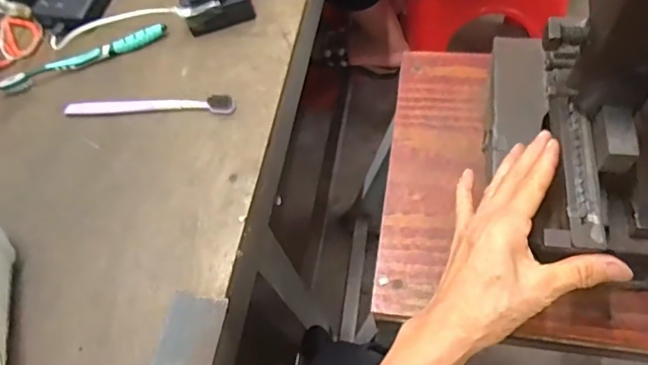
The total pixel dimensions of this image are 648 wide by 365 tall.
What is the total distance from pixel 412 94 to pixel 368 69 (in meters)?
0.658

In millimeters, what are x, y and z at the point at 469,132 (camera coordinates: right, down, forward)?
(151, -51, 519)

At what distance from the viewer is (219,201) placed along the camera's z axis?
0.481 meters

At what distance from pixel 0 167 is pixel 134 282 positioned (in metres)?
0.193

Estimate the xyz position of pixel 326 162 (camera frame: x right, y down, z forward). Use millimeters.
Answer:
(6, -45, 1123)

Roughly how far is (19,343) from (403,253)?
1.087ft

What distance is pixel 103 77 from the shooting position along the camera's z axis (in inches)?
22.54

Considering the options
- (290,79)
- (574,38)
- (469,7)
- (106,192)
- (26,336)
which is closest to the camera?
(574,38)

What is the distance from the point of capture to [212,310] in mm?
429

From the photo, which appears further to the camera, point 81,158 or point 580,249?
point 81,158

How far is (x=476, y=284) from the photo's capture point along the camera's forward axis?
32.7 centimetres

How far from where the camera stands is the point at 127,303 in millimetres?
445

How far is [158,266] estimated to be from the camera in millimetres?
458

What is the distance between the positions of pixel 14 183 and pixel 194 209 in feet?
0.582

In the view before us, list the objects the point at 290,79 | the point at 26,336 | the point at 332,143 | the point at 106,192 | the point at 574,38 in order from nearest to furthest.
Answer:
the point at 574,38
the point at 26,336
the point at 106,192
the point at 290,79
the point at 332,143

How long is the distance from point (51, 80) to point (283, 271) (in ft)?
1.098

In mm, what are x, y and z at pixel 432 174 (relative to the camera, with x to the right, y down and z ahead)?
(109, -8, 504)

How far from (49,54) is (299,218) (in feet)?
2.460

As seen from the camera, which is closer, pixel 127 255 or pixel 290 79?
pixel 127 255

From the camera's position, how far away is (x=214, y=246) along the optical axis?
1.516 ft

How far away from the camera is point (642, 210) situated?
1.160 ft

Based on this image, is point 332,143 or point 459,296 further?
point 332,143

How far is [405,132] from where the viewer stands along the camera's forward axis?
0.527 meters
